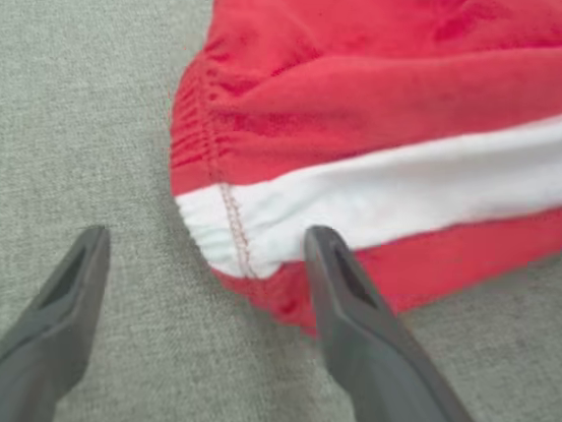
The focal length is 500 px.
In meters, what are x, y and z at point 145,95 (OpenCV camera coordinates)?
(-0.047, -0.040, 0.167)

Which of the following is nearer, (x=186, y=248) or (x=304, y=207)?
(x=304, y=207)

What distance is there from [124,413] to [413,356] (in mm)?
66

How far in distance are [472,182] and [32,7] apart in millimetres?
190

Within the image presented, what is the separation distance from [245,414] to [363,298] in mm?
46

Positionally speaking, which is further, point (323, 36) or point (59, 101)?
point (59, 101)

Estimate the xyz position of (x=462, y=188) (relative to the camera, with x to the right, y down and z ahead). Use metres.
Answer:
(0.039, -0.005, 0.117)

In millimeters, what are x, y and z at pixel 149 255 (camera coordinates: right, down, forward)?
(-35, 12, 130)

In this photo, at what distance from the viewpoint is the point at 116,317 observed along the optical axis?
0.119 metres

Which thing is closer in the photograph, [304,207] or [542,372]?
[304,207]

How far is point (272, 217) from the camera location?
0.355ft

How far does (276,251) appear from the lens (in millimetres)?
108

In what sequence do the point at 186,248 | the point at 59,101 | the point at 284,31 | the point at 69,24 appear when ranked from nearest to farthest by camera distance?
the point at 284,31 < the point at 186,248 < the point at 59,101 < the point at 69,24

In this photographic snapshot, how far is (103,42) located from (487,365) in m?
0.168

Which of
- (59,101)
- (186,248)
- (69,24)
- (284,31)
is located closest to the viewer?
(284,31)

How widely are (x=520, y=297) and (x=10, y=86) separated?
6.81 inches

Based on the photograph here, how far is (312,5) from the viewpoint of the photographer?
0.114m

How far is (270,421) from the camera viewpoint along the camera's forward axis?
0.372ft

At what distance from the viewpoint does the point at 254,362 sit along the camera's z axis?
0.393ft

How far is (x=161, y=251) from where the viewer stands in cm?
13.1

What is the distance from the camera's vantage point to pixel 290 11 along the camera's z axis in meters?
0.111

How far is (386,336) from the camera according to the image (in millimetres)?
78
